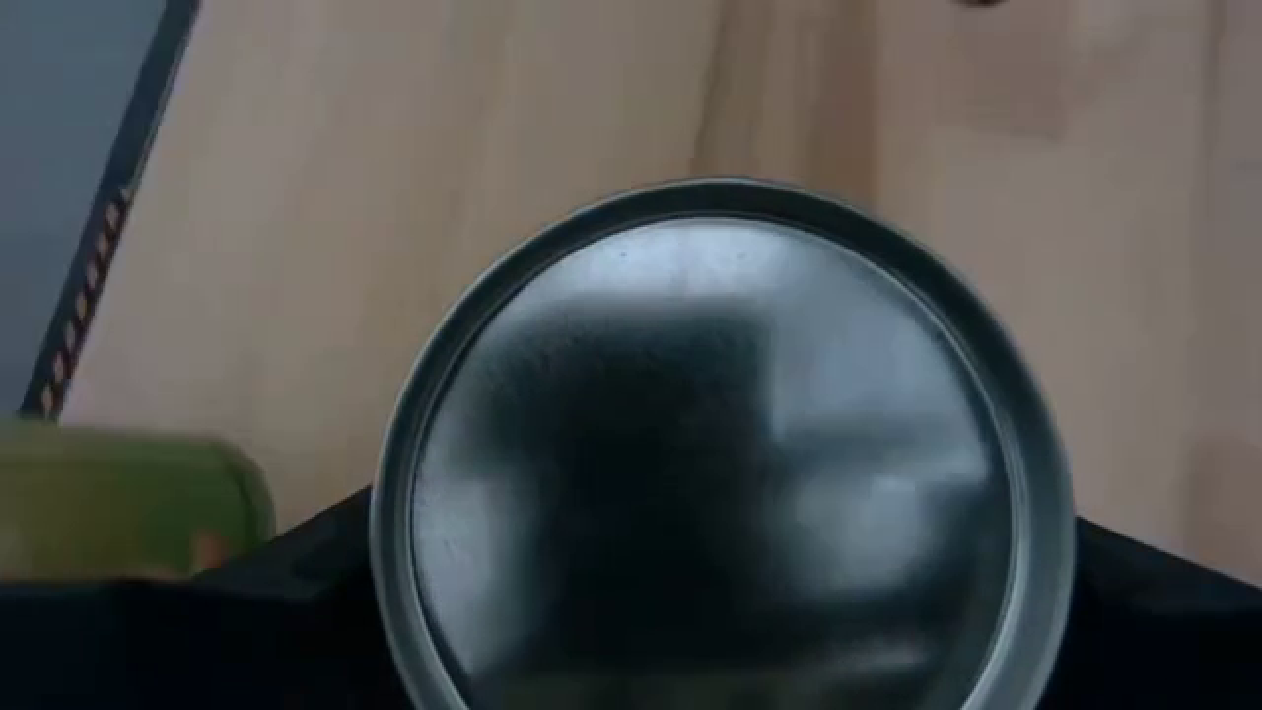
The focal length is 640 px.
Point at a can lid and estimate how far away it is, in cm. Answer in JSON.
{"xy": [724, 505], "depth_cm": 6.6}
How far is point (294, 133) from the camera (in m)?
0.220
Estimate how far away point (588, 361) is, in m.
0.067
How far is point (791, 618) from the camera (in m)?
0.063
